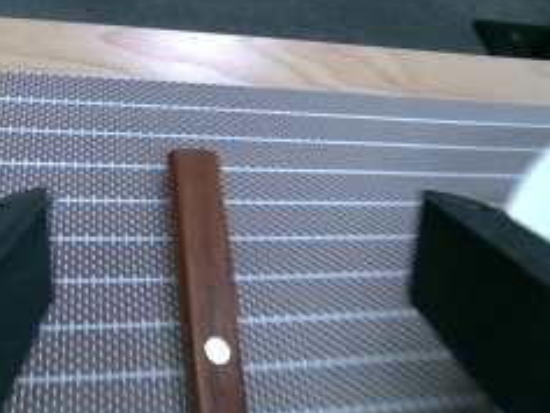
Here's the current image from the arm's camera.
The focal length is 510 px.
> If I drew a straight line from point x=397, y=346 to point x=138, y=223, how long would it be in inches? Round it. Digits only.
3
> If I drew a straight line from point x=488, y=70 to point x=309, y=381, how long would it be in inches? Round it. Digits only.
7
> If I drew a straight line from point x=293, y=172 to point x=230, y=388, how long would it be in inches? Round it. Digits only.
3
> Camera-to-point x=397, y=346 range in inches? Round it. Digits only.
6
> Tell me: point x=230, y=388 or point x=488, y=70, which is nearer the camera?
point x=230, y=388
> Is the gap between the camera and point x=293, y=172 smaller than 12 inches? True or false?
true
